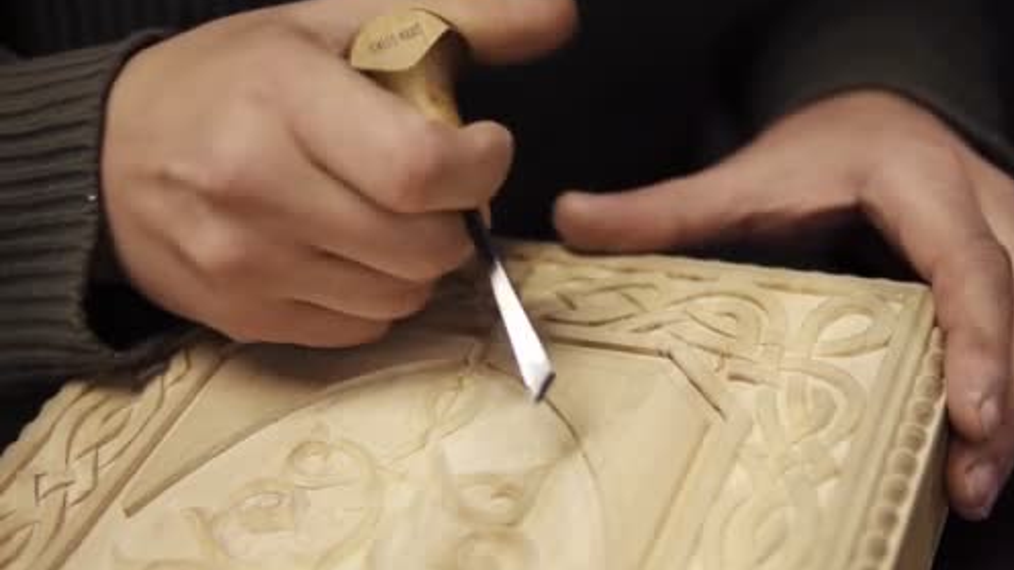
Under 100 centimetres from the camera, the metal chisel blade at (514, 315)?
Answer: yes
